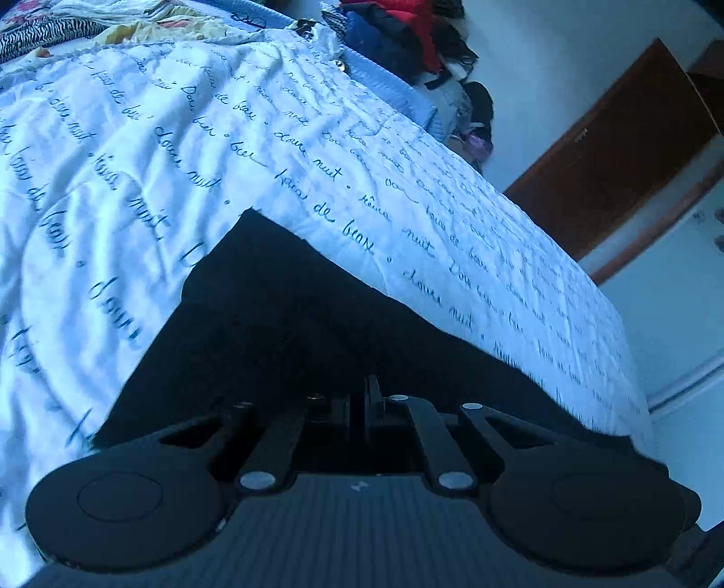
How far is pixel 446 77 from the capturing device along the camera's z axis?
62.72 inches

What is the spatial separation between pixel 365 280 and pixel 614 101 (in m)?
2.532

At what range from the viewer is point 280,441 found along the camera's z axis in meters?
0.074

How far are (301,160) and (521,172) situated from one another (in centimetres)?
236.5

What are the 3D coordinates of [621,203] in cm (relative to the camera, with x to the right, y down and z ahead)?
(201.7, -76.9, 190.9)

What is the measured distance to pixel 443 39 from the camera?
55.83 inches

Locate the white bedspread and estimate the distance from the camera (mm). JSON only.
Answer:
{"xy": [136, 158], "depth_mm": 219}

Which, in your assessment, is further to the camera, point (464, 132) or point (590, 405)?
point (464, 132)

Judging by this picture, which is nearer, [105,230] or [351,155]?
[105,230]

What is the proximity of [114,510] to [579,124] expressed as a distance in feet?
8.693

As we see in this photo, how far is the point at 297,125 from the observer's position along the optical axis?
1.260 feet

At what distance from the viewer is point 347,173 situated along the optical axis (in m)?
0.377

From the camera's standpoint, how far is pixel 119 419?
5.31 inches

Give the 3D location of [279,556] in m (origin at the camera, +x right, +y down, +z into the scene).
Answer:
(-0.012, 0.039, 0.040)

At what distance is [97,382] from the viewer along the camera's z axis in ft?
0.462

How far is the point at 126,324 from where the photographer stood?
167 mm

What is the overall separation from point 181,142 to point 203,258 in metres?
0.141

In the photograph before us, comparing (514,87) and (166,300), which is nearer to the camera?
(166,300)
